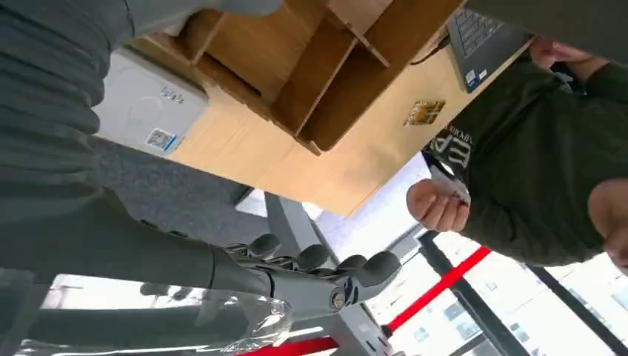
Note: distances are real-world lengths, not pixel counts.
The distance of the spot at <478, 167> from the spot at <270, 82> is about 681 mm.
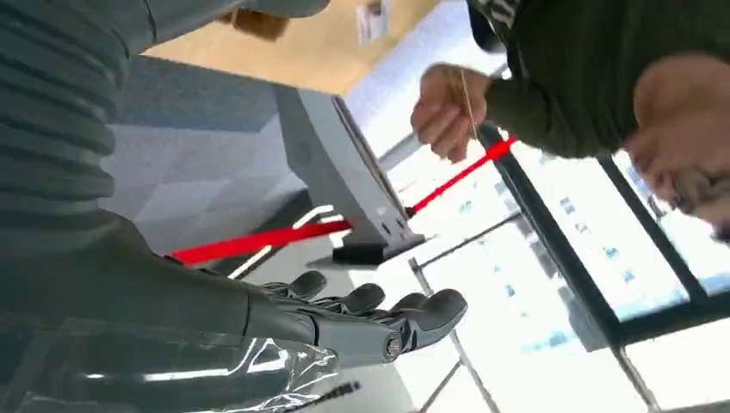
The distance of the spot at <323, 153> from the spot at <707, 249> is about 2606 mm.
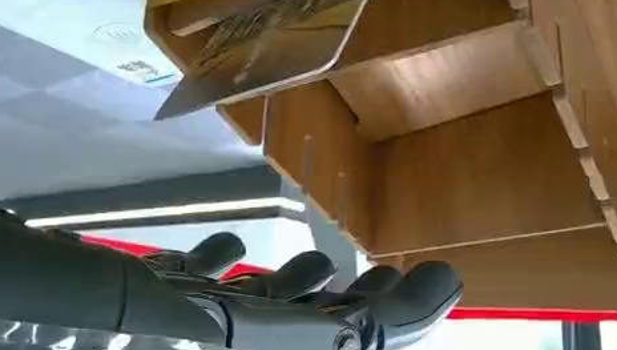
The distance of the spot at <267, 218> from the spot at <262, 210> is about 63 mm.
